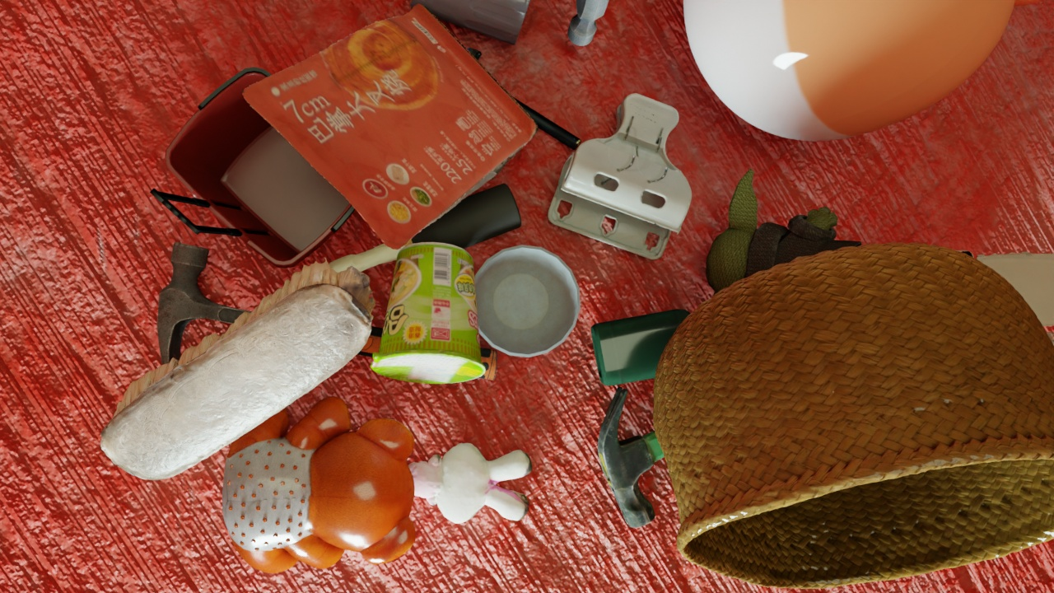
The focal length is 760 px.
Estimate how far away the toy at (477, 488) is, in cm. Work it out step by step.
Edge pixels: (411, 474), (531, 468)
Actual size ≈ 11.5 cm
Apparent size = √((531 - 411)² + (474 - 468)²) = 120 px
Depth = focal length · actual size / apparent size = 760 · 11.5 / 120 = 72.8 cm
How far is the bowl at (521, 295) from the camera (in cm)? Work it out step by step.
Edge pixels: (527, 245), (527, 357)
Actual size ≈ 10.9 cm
Apparent size = 357 - 245 = 112 px
Depth = focal length · actual size / apparent size = 760 · 10.9 / 112 = 74.0 cm
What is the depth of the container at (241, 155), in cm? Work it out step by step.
Edge pixels: (199, 103), (314, 248)
Actual size ≈ 15.3 cm
Apparent size = √((314 - 199)² + (248 - 103)²) = 185 px
Depth = focal length · actual size / apparent size = 760 · 15.3 / 185 = 62.9 cm
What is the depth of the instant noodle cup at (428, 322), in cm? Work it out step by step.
Edge pixels: (428, 242), (428, 383)
Actual size ≈ 12.5 cm
Apparent size = 383 - 242 = 141 px
Depth = focal length · actual size / apparent size = 760 · 12.5 / 141 = 67.4 cm
